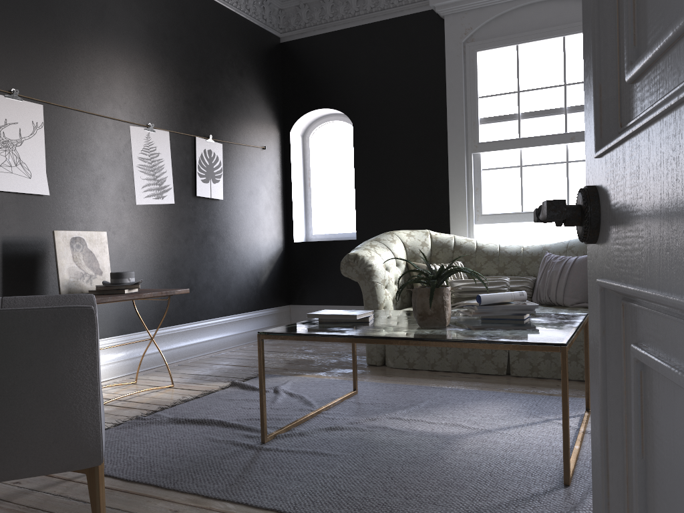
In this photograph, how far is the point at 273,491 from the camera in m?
2.35

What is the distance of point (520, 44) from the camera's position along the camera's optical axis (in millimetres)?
5742

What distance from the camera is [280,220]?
7.01 meters

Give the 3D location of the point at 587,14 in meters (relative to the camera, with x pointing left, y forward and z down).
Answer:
(-0.33, 0.81, -0.35)

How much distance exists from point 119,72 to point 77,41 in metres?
0.42

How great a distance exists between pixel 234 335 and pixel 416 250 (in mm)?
2108

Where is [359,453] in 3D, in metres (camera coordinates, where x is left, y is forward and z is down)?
(-0.08, 2.77, 0.86)

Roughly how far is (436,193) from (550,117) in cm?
133

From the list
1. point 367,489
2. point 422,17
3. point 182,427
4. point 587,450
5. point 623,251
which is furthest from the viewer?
point 422,17

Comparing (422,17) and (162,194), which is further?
(422,17)

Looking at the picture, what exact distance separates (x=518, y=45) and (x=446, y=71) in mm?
727

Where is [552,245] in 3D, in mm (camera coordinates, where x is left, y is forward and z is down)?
(-1862, 5250, -203)

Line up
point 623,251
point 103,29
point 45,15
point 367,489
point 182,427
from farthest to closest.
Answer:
point 103,29
point 45,15
point 182,427
point 367,489
point 623,251

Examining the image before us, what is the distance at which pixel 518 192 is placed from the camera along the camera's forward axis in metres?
5.87

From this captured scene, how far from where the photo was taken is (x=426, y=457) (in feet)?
8.78

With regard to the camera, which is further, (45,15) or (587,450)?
(45,15)

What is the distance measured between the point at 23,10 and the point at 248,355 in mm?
3277

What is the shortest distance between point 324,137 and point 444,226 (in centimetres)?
200

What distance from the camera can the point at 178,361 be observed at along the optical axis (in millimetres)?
5356

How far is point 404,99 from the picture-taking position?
640 centimetres

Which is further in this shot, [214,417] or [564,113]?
[564,113]

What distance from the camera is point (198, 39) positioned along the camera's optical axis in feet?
18.8

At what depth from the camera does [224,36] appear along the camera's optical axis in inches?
241
